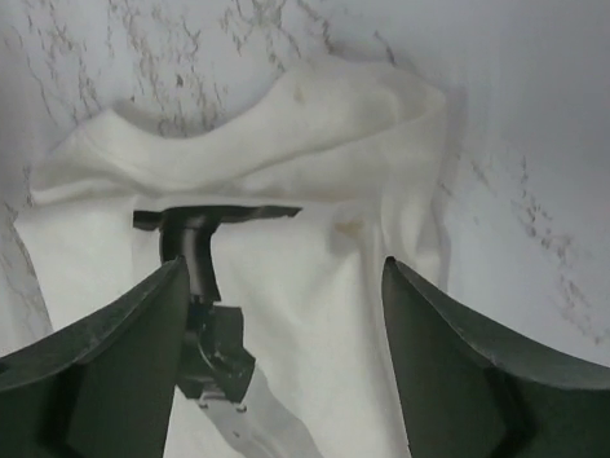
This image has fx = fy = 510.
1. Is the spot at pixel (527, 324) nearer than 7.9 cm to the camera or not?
No
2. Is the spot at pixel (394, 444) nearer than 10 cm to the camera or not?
No
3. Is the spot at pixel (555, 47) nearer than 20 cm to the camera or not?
Yes
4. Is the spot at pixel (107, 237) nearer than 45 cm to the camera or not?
Yes
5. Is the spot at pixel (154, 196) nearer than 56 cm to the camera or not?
Yes
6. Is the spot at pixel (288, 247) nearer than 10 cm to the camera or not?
No
